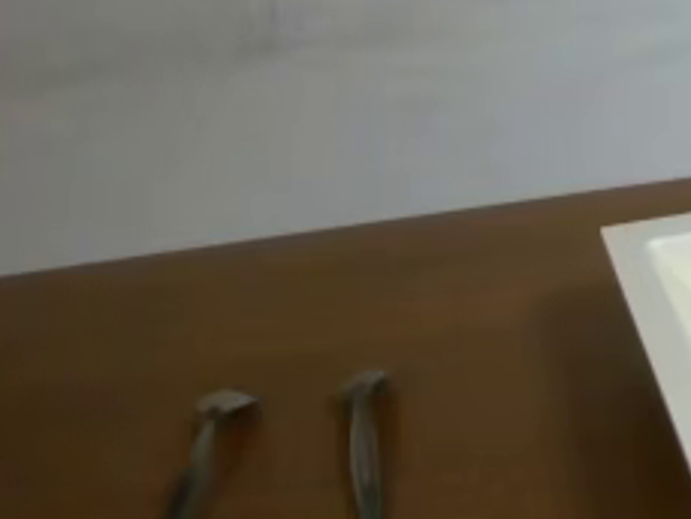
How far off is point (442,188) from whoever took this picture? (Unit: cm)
around 63 cm
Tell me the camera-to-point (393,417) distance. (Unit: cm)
around 44 cm
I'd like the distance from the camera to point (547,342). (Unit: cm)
around 46 cm
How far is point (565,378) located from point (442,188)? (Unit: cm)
around 23 cm
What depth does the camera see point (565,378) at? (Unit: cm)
around 43 cm
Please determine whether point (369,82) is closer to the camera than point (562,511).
no
